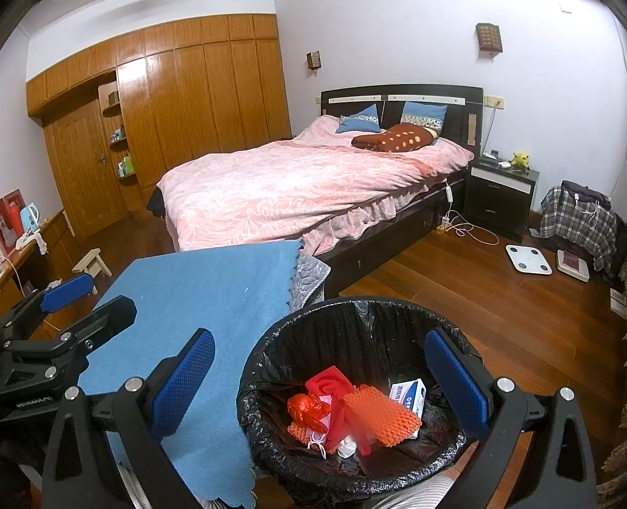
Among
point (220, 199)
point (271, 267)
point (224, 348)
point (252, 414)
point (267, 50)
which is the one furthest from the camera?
point (267, 50)

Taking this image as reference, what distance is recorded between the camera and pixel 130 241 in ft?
7.423

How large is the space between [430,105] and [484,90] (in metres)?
0.504

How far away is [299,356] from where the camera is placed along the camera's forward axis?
421 mm

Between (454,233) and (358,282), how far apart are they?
0.844 m

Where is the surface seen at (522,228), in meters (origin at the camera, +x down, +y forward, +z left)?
(-0.186, 1.297, -1.403)

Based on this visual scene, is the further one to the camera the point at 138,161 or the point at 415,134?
the point at 138,161

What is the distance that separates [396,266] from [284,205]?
727 millimetres

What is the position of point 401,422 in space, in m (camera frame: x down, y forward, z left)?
(0.237, 0.290, -0.123)

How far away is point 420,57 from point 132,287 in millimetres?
2542

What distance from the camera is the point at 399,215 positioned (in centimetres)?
128.8

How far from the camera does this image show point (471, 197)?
1542 millimetres

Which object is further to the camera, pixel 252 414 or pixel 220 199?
pixel 220 199

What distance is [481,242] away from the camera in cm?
143.2

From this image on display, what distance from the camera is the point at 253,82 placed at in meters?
2.928

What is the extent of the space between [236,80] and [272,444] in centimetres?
375.5

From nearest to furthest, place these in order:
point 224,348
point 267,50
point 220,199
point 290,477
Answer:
point 290,477, point 224,348, point 220,199, point 267,50

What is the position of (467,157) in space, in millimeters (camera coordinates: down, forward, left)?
(-748, 1596, -1161)

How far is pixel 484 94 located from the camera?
4.444ft

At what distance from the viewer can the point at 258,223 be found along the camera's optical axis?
908mm

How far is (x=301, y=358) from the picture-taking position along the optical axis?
0.422 metres

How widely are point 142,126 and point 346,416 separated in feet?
11.252

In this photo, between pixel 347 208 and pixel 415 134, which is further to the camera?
pixel 415 134
